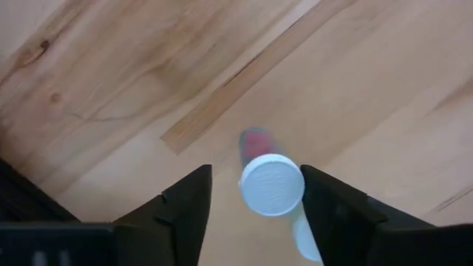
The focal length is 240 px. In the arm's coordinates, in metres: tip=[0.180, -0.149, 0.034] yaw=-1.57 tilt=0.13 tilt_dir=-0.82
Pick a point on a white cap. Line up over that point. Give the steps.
White cap: at (271, 181)
Where the gripper would land: (260, 176)
Gap right in the image: about 0.004 m
Gap up in the image: about 0.002 m
Image right, in the arm's axes = (cos(yaw), sin(yaw)) = (cos(-1.57), sin(-1.57)) = (0.001, -1.000)
Image up, in the arm's axes = (-sin(yaw), cos(yaw)) = (1.000, 0.001)
Move = gap right * image right + gap up * image up = 0.004 * (0.001, -1.000) + 0.002 * (1.000, 0.001) = (0.002, -0.004) m
Target = tip + move = (0.180, -0.149) + (0.002, -0.004) = (0.182, -0.153) m
Length of the move = sqrt(0.002^2 + (-0.004)^2) = 0.004 m
Lined up to begin with (within 0.02 m)? 0.004 < 0.02, so yes
